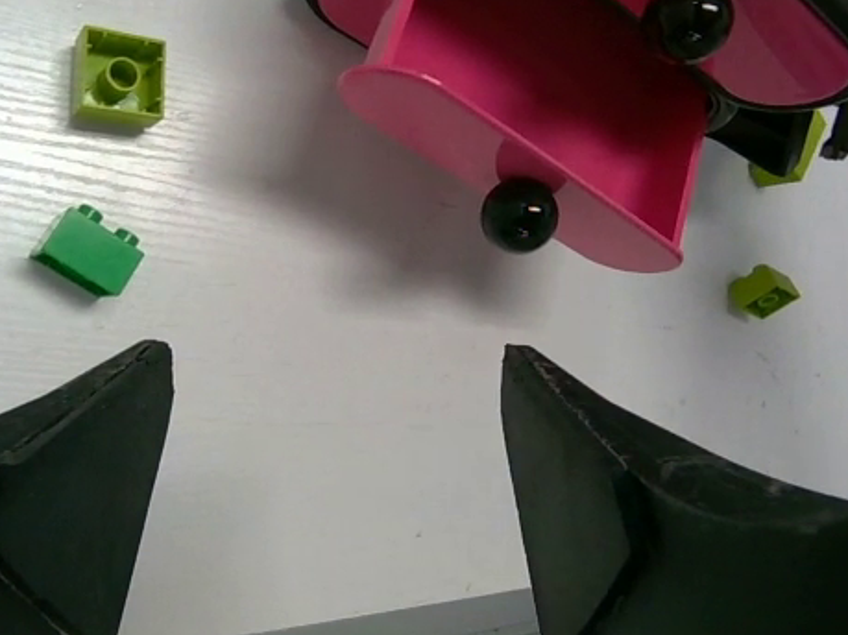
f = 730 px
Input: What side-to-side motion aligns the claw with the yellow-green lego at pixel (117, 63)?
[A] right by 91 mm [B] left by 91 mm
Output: B
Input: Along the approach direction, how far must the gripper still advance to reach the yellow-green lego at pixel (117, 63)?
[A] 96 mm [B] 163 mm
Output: B
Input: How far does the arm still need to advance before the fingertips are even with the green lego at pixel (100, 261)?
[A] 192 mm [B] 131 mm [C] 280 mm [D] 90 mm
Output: D
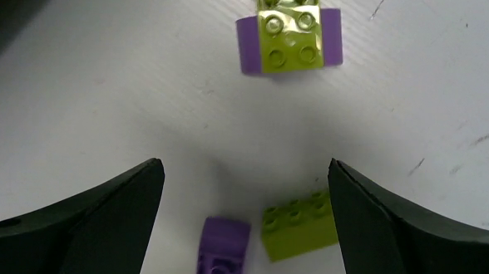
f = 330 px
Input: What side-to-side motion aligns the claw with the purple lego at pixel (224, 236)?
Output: Left by 17 mm.
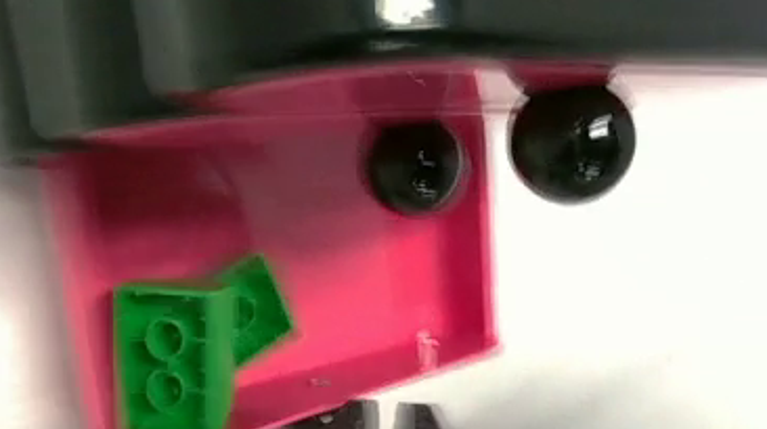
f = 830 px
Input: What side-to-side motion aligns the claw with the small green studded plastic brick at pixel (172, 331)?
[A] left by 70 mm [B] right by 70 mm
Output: A
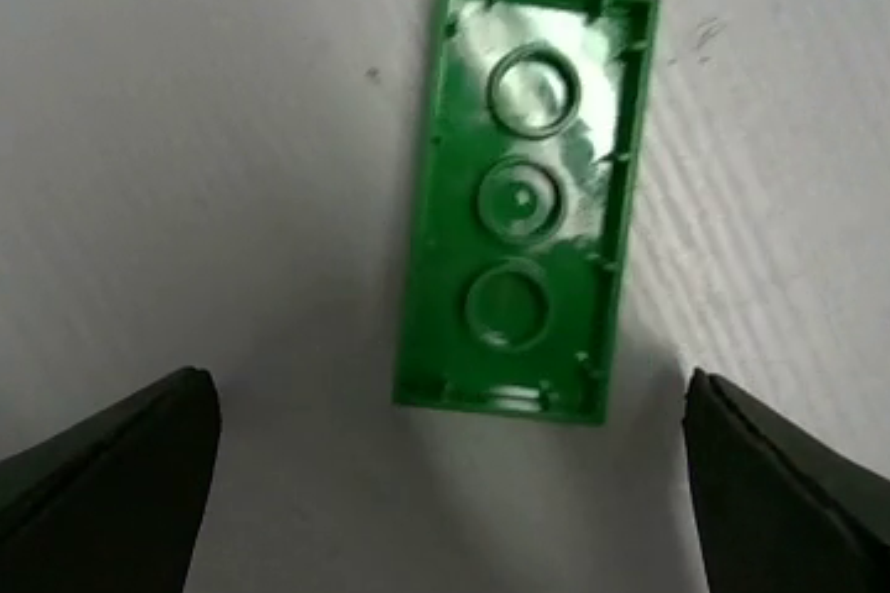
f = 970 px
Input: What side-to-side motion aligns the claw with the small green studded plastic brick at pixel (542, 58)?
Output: Right by 14 mm.
